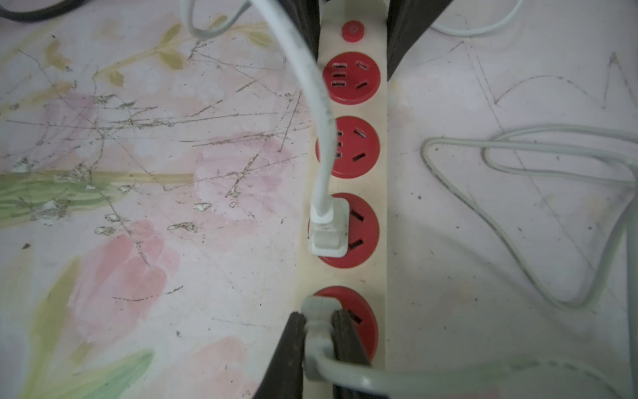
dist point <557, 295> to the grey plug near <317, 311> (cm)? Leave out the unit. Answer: 14.6
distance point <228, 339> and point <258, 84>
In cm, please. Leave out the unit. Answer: 17.3
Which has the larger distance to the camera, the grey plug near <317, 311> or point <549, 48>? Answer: point <549, 48>
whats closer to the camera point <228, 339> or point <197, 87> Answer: point <228, 339>
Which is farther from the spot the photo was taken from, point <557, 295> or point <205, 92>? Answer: point <205, 92>
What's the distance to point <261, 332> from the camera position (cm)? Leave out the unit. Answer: 13.6
